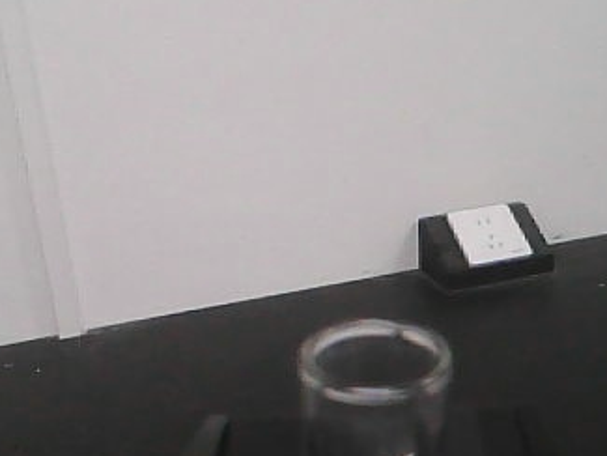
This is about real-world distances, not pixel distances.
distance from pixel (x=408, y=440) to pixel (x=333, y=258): 103.1 cm
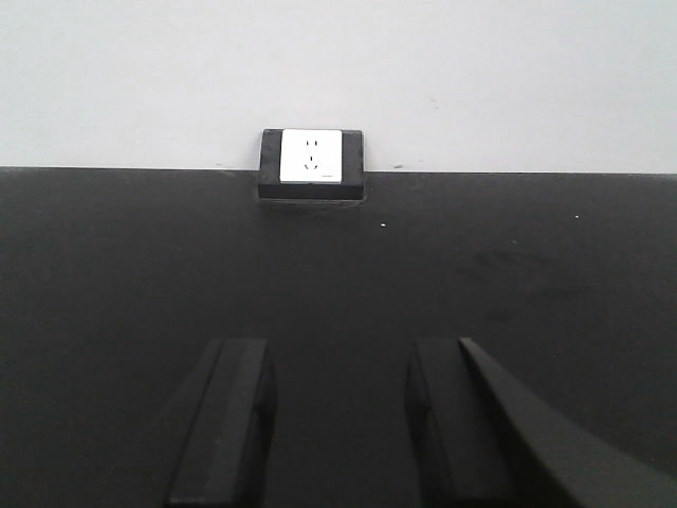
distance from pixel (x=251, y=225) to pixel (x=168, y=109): 22.7 cm
